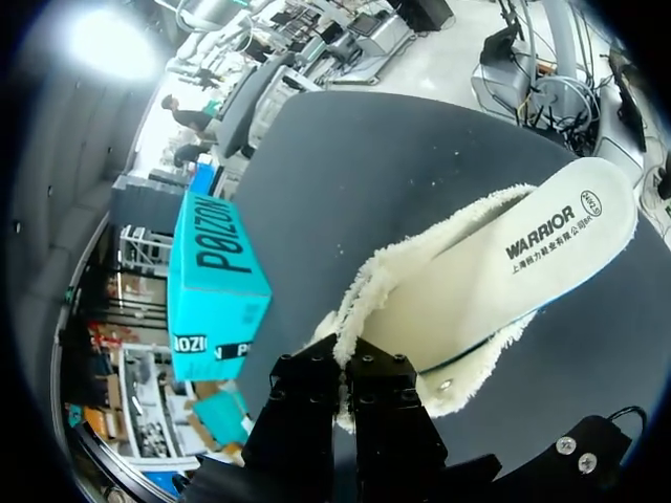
Input: Who is nearer to the camera, pixel [170, 166] or pixel [166, 261]? Format: JSON
Output: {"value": "pixel [166, 261]"}
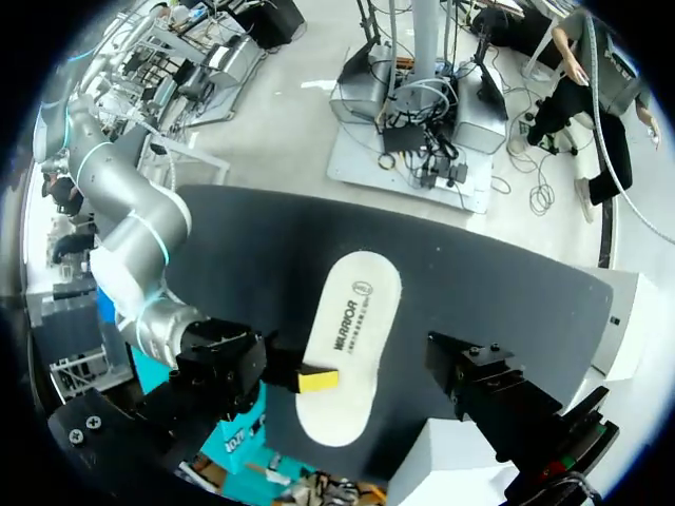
Input: Who is nearer to the camera, pixel [452, 258] or the white oval insole at [353, 338]? Format: JSON
Output: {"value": "white oval insole at [353, 338]"}
